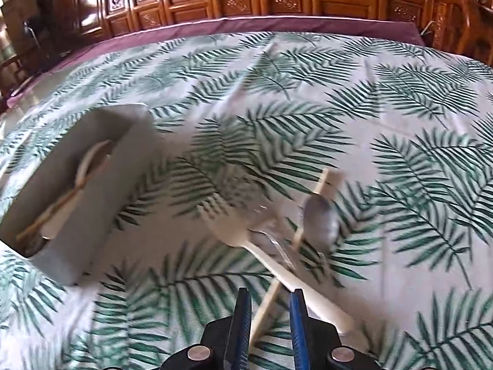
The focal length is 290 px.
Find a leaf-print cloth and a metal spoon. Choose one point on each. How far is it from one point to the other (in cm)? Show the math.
Leaf-print cloth: at (460, 259), depth: about 20.4 cm
Metal spoon: at (319, 216), depth: about 23.5 cm
Gap across the image: about 12.4 cm
Depth gap = 23.5 - 20.4 = 3.1 cm
Total distance = sqrt(gap across the image^2 + depth gap^2) = sqrt(12.4^2 + 3.1^2) = 12.8 cm
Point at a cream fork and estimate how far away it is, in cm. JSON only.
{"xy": [223, 221], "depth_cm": 24.7}
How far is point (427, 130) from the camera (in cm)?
29.6
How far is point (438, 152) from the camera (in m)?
0.273
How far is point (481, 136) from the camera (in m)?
0.288
